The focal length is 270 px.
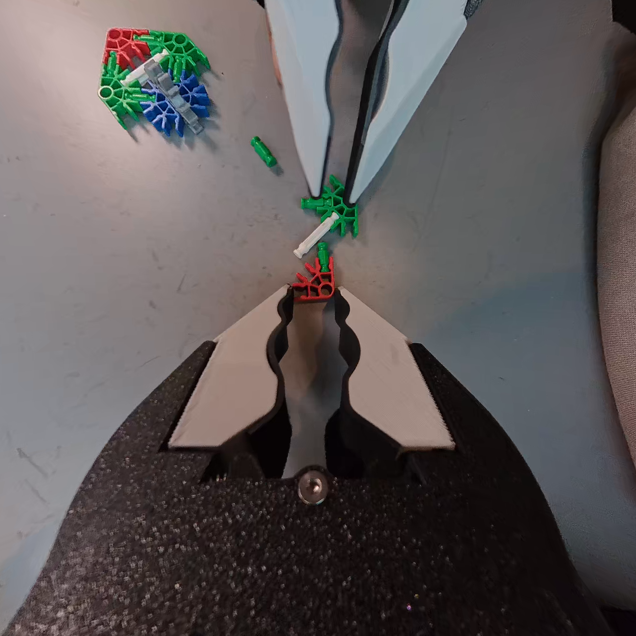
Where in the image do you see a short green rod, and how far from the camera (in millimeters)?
(322, 257), 153 millimeters

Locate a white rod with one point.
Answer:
[315, 237]

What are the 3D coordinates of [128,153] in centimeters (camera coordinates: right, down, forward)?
(-11.3, -9.8, 16.0)

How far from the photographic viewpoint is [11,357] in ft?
0.48

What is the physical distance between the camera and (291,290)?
5.14 inches

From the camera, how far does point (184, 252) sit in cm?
15.6

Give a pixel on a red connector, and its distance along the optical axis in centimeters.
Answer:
[315,286], 15.2 centimeters

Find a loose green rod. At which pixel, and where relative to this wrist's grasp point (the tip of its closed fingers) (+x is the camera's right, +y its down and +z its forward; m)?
(262, 151), offset (-0.032, -0.083, 0.004)

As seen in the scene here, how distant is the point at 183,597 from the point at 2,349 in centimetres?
19.1

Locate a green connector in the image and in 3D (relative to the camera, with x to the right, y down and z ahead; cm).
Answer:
(337, 207), at (1.1, -6.4, 15.5)

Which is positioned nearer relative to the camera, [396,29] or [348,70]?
[396,29]

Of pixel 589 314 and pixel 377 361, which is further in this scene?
pixel 589 314

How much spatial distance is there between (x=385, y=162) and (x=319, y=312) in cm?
10.1

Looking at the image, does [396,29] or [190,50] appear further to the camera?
[190,50]

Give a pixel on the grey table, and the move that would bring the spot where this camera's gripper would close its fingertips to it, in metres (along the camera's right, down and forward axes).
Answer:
(137,240), offset (-0.105, -0.031, 0.003)

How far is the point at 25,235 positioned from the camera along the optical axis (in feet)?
0.50

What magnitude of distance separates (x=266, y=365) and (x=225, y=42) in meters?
0.21

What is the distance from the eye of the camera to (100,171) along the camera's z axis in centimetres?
15.8

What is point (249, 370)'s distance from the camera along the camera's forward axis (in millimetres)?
84

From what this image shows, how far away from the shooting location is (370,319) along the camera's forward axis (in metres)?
0.11

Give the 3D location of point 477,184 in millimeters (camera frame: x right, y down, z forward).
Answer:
(98, -83, 165)

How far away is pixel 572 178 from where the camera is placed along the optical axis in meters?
0.17

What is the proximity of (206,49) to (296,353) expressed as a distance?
19.6 cm
